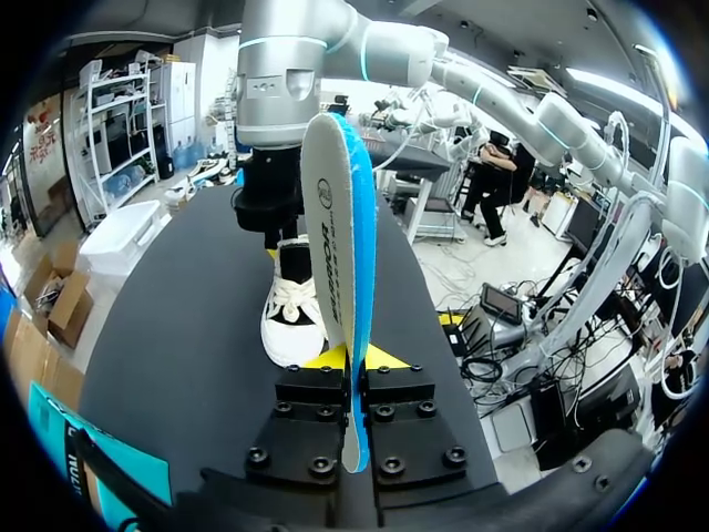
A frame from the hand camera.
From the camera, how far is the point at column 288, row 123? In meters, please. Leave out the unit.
0.201
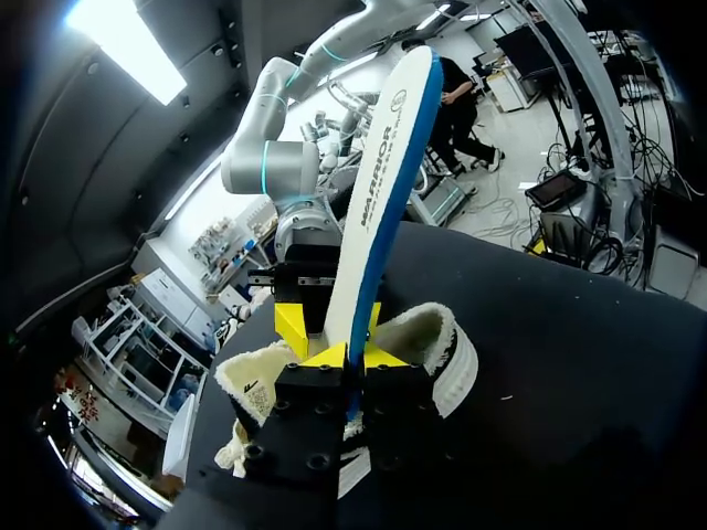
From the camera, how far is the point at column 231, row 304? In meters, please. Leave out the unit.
3.339
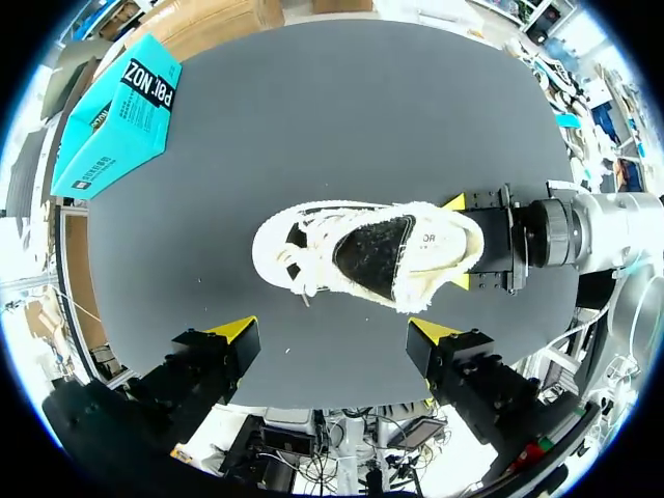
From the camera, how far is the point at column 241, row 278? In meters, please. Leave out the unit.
0.269
